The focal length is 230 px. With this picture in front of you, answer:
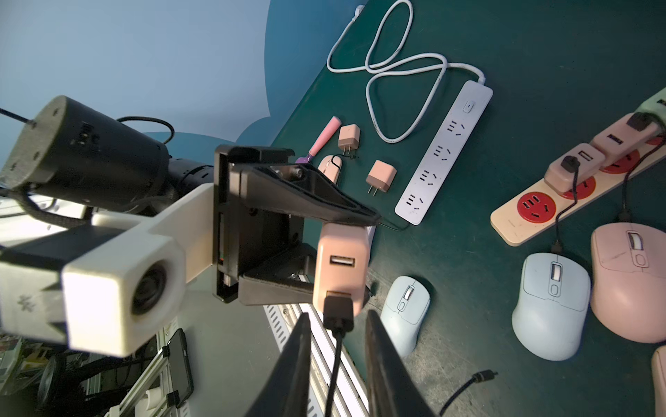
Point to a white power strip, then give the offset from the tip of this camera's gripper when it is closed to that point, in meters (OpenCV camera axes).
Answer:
[446, 152], offset (0.176, -0.118, 0.276)

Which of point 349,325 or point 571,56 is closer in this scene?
point 349,325

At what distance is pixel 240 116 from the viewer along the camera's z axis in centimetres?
66.4

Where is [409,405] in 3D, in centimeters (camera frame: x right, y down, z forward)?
(2.0, 5.1, 6.2)

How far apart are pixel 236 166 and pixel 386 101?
0.44 metres

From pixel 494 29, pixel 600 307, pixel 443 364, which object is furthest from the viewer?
pixel 494 29

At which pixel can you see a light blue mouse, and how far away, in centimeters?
(552,307), 25.7 centimeters

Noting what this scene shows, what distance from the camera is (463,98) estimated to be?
0.38 meters

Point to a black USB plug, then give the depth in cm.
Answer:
(338,307), 10.5 cm

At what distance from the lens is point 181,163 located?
0.19m

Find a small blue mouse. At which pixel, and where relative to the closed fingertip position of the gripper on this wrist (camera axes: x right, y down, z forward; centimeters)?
(405, 310), offset (10.3, 10.4, 24.9)

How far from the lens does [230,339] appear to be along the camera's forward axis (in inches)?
22.83

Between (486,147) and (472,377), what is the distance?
0.31 m

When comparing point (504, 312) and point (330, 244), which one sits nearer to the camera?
point (330, 244)

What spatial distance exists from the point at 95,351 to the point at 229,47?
25.26 inches

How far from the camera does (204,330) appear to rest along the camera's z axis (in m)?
0.65

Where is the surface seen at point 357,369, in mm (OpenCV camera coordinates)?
(42, 269, 393)

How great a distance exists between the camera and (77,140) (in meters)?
0.12

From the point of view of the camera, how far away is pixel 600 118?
30.3cm

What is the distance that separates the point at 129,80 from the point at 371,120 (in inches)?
21.24

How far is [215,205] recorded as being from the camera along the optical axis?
14.7 centimetres

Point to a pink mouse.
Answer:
[630, 282]
